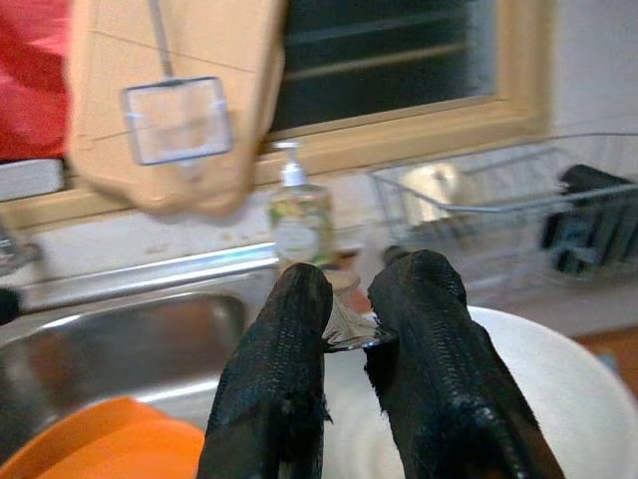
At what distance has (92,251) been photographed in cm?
61.5

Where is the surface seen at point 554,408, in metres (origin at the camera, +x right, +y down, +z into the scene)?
(0.120, 0.088, 0.202)

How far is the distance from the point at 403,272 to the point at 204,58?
0.55m

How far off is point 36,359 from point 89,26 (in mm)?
446

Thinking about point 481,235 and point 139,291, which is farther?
point 139,291

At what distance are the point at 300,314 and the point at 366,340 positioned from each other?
0.056 ft

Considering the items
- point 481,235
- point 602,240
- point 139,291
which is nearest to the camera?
point 602,240

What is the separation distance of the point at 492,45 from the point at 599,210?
0.38m

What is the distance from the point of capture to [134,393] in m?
0.55

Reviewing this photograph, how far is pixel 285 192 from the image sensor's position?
483 millimetres

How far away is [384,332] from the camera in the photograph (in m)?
0.08

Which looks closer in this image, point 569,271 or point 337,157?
point 569,271

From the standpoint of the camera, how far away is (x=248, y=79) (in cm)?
55.3

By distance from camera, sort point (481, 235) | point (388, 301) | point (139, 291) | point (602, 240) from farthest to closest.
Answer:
point (139, 291), point (481, 235), point (602, 240), point (388, 301)

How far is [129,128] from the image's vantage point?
55.5 centimetres

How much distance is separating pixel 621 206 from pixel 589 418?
257mm

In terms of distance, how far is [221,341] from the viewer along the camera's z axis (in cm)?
52.4

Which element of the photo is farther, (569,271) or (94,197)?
(94,197)

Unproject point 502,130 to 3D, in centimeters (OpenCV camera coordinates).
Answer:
(27.7, -15.7, 59.8)

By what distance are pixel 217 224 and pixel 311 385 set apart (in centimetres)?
57.0

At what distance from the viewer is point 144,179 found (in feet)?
1.89

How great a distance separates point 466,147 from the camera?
0.60m

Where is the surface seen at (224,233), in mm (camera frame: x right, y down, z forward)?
(-143, -3, 613)
